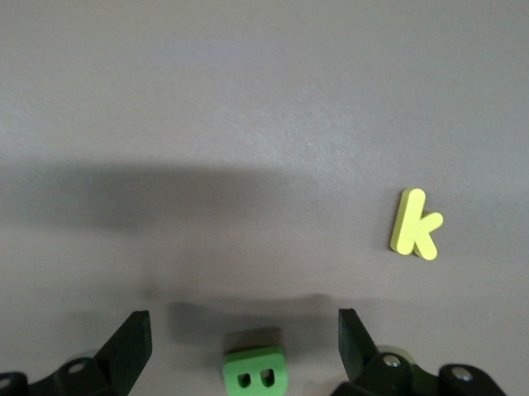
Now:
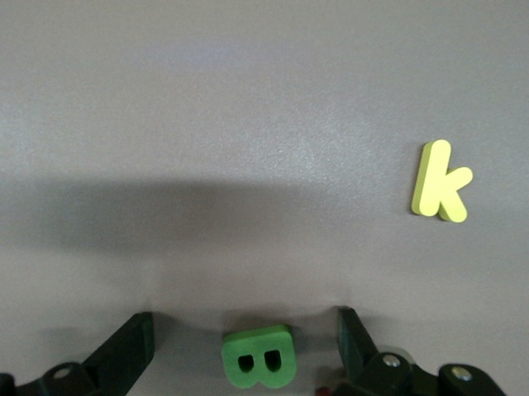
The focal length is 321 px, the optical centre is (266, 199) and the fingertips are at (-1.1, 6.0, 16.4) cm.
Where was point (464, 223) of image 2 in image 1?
[435, 260]
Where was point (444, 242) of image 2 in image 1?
[417, 275]
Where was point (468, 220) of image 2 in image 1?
[437, 258]
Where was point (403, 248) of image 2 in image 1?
[383, 279]
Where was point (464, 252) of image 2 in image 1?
[434, 284]
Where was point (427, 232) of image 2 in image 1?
[403, 266]
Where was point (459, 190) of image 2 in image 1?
[431, 232]
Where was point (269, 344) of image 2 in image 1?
[264, 364]
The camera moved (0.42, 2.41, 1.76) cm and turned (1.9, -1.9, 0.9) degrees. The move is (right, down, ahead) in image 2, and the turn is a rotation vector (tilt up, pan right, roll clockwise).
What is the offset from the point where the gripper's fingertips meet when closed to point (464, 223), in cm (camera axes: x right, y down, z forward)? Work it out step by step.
Same point in image 1: (435, 260)
Lens distortion: small
With the camera's turn undone = (435, 260) rotated by (-1.9, 1.9, -0.9) degrees = (451, 270)
Parallax in y = 270 - 223 = 47 px
Pixels from centre = 270 - 199 = 71 px
Depth = (focal length * move down - pixels from centre * move ahead) / parallax = (321 * 2.41 - 71 * 1.76) / 47 = (773.61 - 124.96) / 47 = 648.65 / 47 = 13.8 cm
Right of the camera = (x - centre x) * depth / focal length = (464 - 266) * 13.8 / 321 = 8.5 cm
Down from the camera = (y - centre y) * depth / focal length = (223 - 199) * 13.8 / 321 = 1.0 cm
Offset = (right, down, depth) - fingertips = (8.5, 1.0, 13.8) - (-1.1, 6.0, 16.4) = (9.6, -5.0, -2.6) cm
Would closing now pinch that exact spot? no
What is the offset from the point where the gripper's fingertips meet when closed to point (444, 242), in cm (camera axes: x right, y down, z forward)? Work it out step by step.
Same point in image 1: (417, 275)
Lens distortion: small
With the camera's turn undone = (417, 275) rotated by (-1.9, 1.9, -0.9) degrees = (433, 285)
Parallax in y = 285 - 242 = 43 px
Pixels from centre = 285 - 199 = 86 px
Depth = (focal length * move down - pixels from centre * move ahead) / parallax = (321 * 2.41 - 86 * 1.76) / 43 = (773.61 - 151.36) / 43 = 622.25 / 43 = 14.5 cm
Right of the camera = (x - centre x) * depth / focal length = (444 - 266) * 14.5 / 321 = 8.0 cm
Down from the camera = (y - centre y) * depth / focal length = (242 - 199) * 14.5 / 321 = 1.9 cm
Offset = (right, down, depth) - fingertips = (8.0, 1.9, 14.5) - (-1.1, 6.0, 16.4) = (9.1, -4.1, -1.9) cm
Would closing now pinch that exact spot? no
